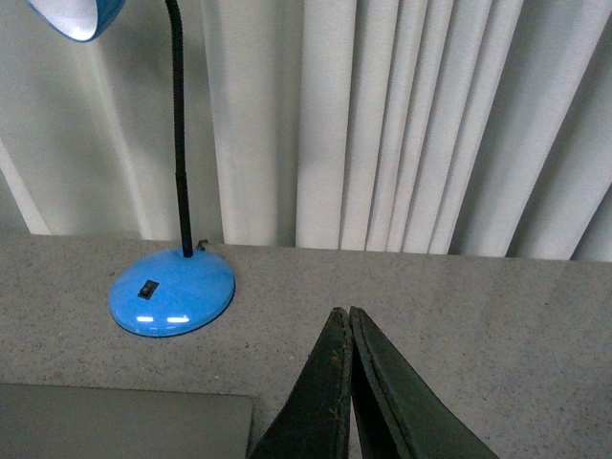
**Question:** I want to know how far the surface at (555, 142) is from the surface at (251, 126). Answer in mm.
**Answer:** 375 millimeters

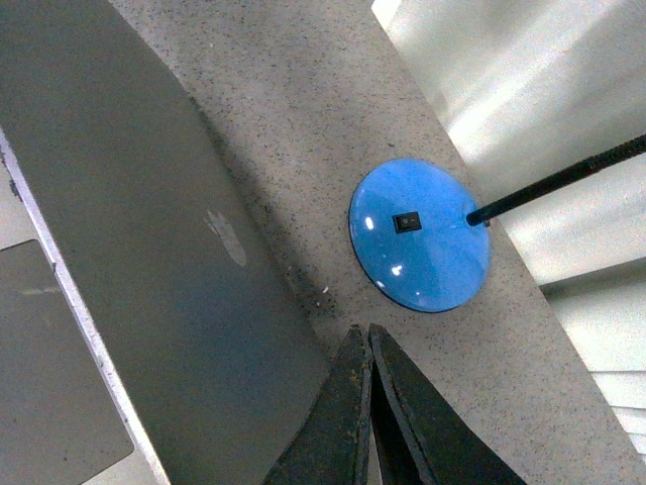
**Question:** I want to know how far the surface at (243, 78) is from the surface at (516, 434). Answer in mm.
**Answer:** 373 millimeters

